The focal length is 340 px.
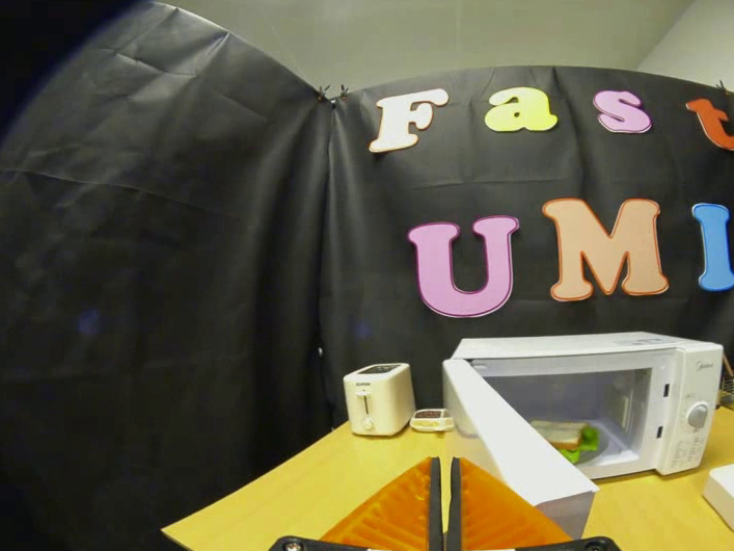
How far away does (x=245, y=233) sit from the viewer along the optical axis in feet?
2.566

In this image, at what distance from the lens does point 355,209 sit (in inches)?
41.31

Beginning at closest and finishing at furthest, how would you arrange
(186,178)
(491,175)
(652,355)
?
(652,355) → (186,178) → (491,175)

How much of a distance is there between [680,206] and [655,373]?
67.6 centimetres

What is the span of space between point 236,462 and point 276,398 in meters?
0.225

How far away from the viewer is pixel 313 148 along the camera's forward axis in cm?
108.2

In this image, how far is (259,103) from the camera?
829 mm

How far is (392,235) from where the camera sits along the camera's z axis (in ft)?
3.210

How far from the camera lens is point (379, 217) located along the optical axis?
1008mm

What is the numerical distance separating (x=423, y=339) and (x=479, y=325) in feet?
0.545

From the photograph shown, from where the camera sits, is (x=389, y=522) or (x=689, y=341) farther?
(x=689, y=341)

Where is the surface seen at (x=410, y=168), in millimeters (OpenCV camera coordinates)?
(121, -381, 990)

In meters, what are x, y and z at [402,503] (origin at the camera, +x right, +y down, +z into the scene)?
(0.007, 0.088, 0.089)

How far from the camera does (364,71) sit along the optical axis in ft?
3.975

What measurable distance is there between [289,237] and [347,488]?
0.729 meters

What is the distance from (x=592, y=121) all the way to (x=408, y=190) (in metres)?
0.641

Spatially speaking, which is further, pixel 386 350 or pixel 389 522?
pixel 386 350

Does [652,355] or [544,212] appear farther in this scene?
[544,212]

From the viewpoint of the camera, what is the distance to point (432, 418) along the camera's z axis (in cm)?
74.3

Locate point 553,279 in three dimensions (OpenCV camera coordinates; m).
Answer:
(0.468, 0.001, 0.743)

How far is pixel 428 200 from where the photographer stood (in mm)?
941

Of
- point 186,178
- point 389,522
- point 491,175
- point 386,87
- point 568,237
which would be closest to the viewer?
point 389,522

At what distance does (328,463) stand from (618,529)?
512mm
